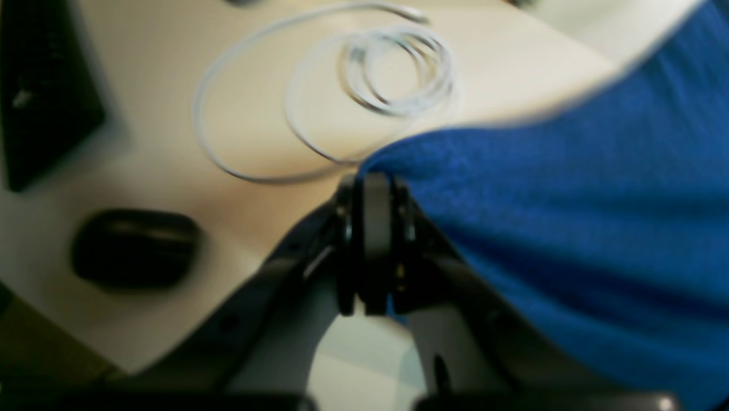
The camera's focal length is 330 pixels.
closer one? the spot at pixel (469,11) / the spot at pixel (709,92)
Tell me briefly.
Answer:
It's the spot at pixel (709,92).
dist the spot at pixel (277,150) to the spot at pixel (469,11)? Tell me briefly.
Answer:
24 centimetres or so.
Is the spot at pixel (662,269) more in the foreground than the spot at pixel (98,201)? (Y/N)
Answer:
Y
